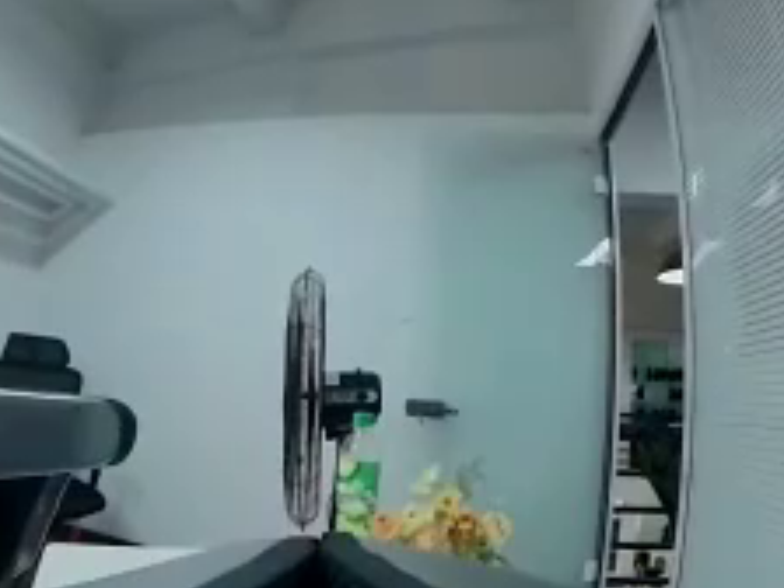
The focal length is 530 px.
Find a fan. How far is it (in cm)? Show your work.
Position in the image: (323, 407)
Endpoints: (285, 399), (379, 399)
Apparent size = 379 - 285 = 94 px
Real size ≈ 27.6 cm
Depth = focal length * real size / apparent size = 530 * 27.6 / 94 = 155.6 cm
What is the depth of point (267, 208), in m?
2.769
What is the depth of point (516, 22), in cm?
271.2
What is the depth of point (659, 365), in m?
2.290
